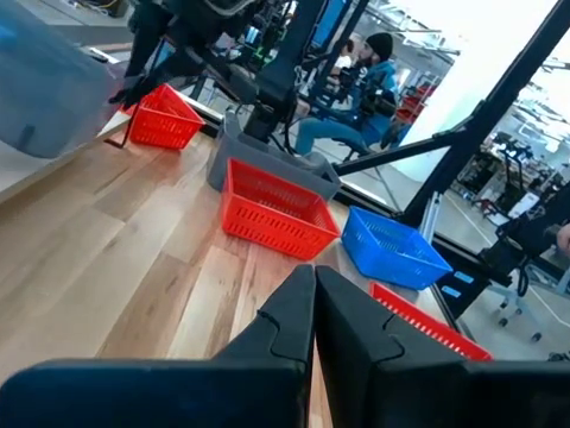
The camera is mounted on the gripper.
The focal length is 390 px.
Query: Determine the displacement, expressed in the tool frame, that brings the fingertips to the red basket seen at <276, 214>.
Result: 2.2cm left, 9.6cm down, 33.2cm forward.
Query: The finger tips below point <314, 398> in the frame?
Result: No.
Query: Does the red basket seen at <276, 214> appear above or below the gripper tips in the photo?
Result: Above.
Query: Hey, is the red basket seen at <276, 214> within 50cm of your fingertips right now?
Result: Yes.
